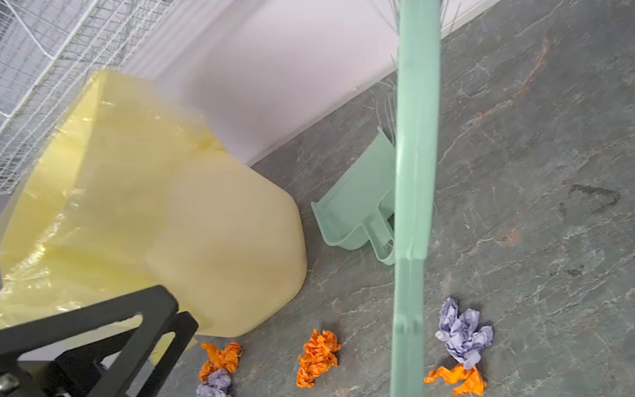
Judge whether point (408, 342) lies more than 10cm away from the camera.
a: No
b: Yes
a
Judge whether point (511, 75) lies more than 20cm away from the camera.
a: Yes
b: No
a
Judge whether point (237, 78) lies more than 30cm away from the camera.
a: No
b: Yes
b
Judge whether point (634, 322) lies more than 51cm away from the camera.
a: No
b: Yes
a
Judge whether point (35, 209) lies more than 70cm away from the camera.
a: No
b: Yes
a
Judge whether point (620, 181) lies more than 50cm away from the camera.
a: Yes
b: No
b
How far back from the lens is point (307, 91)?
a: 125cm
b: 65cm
b
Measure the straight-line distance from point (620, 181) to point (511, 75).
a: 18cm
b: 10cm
a
